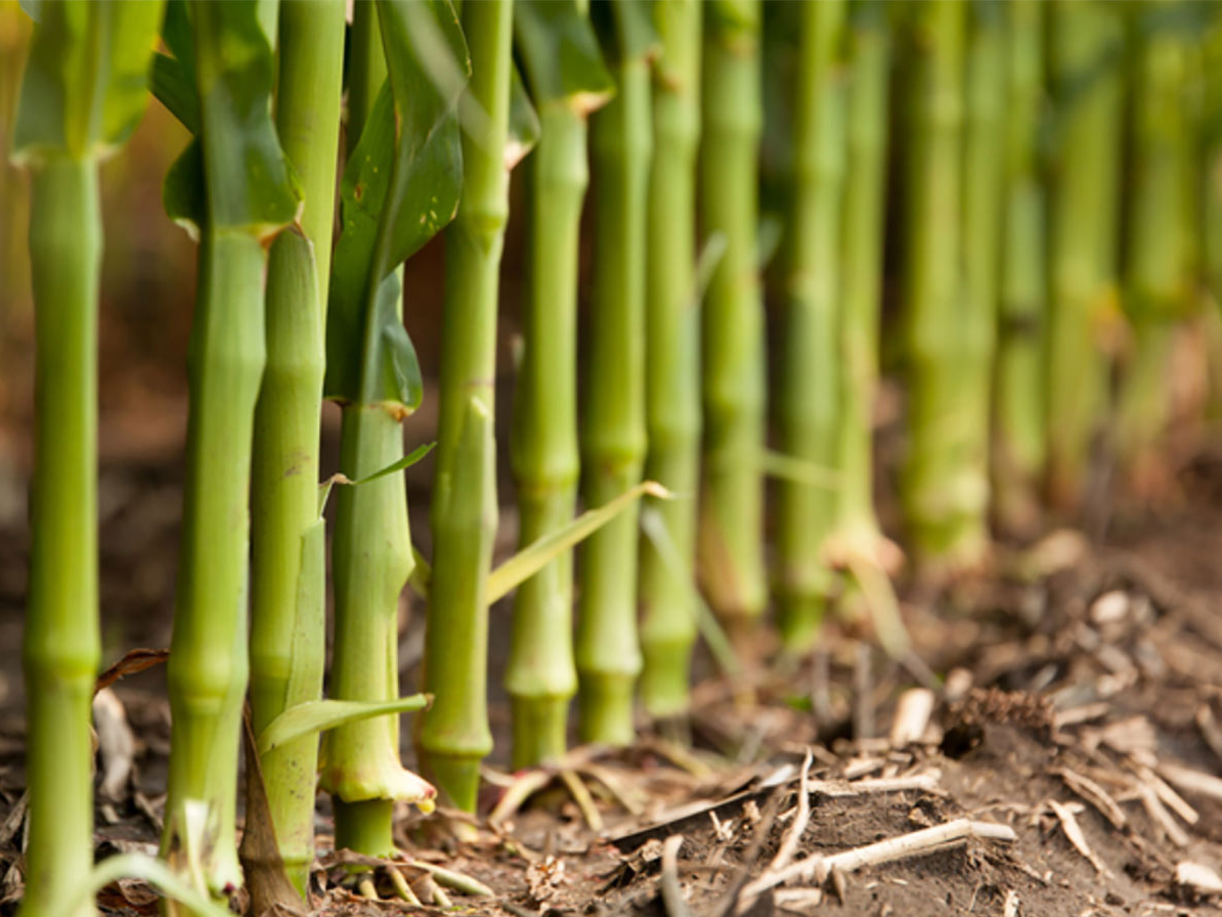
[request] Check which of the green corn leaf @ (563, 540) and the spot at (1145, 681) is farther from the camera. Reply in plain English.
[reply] The spot at (1145, 681) is further away.
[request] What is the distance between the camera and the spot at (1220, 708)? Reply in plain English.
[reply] 93 centimeters, roughly.
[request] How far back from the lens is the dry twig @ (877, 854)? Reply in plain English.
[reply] That's 73 centimeters.
